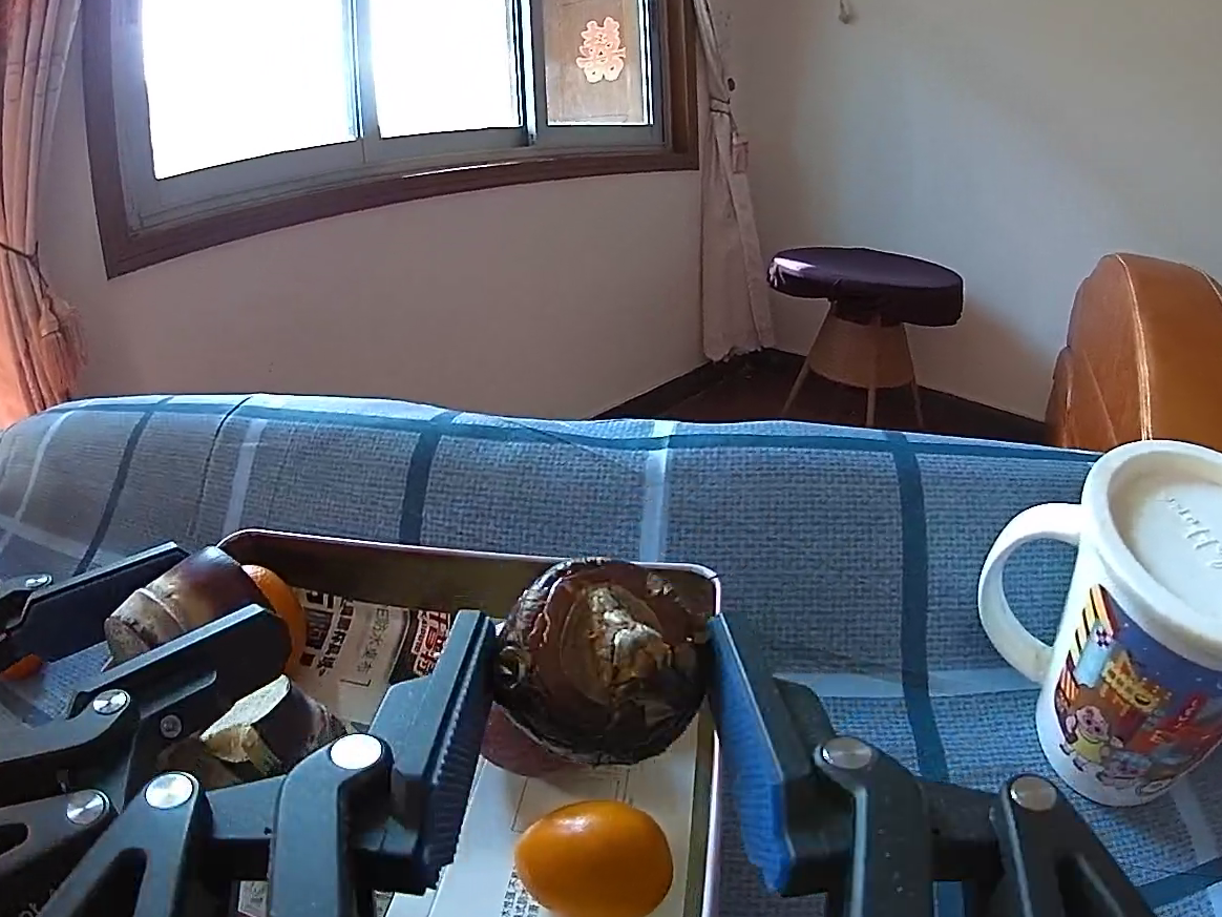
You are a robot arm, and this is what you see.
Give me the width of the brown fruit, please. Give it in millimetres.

37 mm

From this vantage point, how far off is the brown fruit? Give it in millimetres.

104 mm

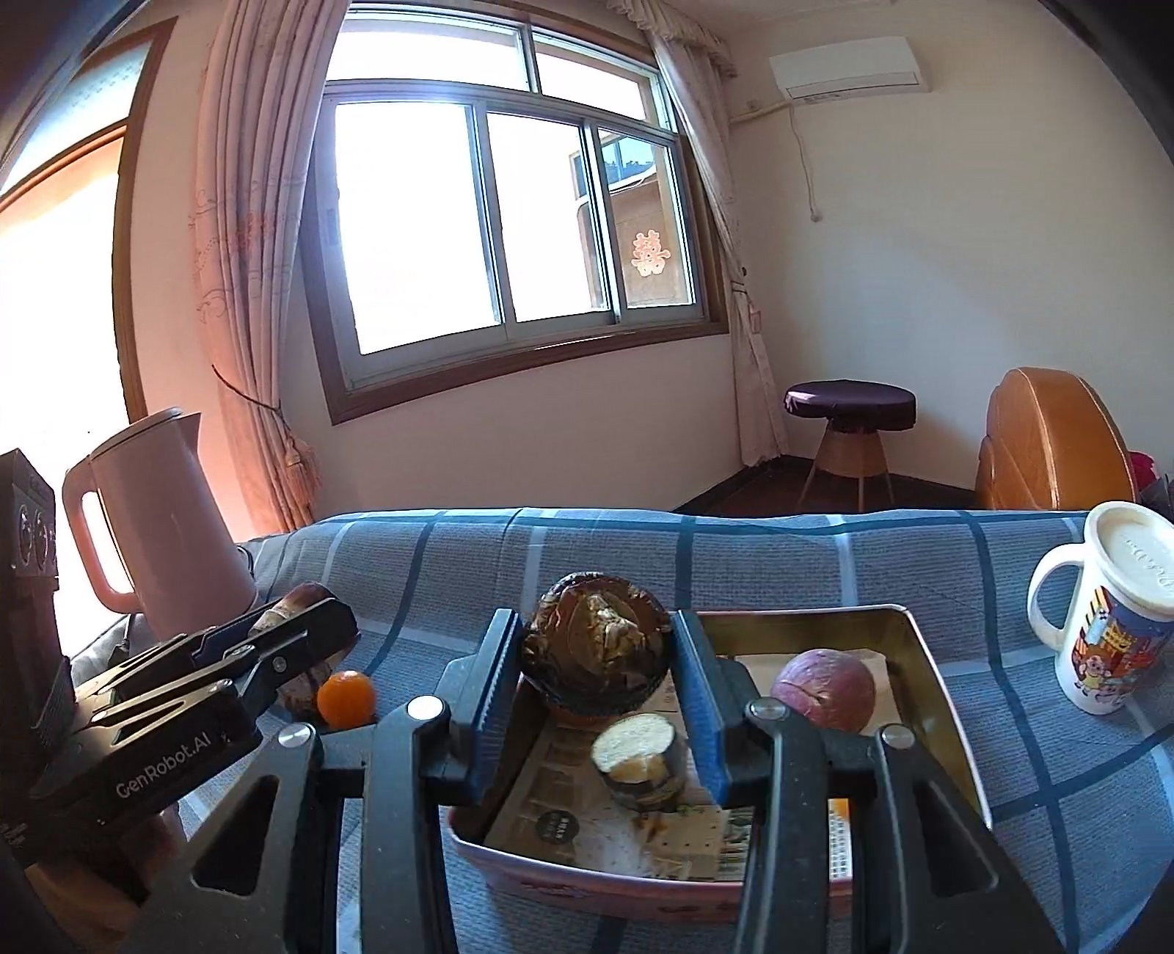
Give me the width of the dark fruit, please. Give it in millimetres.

37 mm

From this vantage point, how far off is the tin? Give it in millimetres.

131 mm

